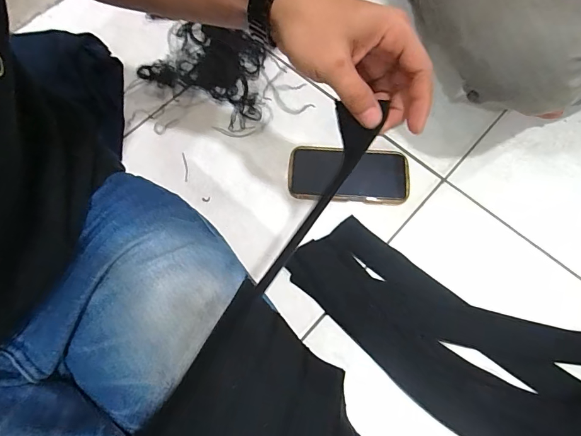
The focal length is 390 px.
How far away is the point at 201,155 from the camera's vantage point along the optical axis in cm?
57.2

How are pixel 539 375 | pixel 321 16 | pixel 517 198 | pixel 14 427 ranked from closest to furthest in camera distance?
pixel 321 16
pixel 14 427
pixel 539 375
pixel 517 198

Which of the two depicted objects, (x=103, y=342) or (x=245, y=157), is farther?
(x=245, y=157)

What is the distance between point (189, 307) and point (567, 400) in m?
0.44

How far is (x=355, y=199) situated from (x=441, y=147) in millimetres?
157

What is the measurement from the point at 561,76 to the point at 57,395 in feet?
1.79

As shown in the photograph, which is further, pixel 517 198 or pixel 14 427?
pixel 517 198

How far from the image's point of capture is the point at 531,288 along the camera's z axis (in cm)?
49.1

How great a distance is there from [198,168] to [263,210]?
0.387 ft

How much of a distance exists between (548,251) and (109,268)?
1.736 feet

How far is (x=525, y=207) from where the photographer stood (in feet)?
1.75

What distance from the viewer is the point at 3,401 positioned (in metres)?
0.32

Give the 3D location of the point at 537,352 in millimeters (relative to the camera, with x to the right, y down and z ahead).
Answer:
(297, 162, 464)

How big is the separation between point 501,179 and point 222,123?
0.42 m

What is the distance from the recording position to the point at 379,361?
45.9 centimetres

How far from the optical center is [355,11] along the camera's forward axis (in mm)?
267

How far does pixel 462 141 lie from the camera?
22.47 inches

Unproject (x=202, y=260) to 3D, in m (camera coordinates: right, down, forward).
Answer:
(-0.085, 0.041, 0.371)

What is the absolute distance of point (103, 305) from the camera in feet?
1.11

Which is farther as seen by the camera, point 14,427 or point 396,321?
point 396,321

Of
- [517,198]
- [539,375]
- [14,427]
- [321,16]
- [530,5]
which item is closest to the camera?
[321,16]

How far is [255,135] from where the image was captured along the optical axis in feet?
1.90

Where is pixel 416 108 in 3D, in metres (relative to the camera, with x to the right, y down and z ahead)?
(0.092, -0.080, 0.281)
